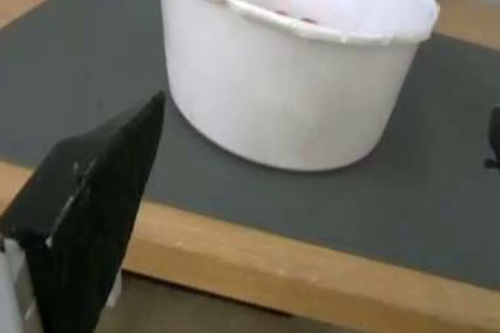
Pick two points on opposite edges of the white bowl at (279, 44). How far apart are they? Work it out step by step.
True size ≈ 17.9 cm
Edges: (160, 1), (400, 89)
Apparent size = sqrt((400 - 160)^2 + (89 - 1)^2) = 256 px
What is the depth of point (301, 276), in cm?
24.3
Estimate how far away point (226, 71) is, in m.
0.28
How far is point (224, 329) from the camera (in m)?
1.22
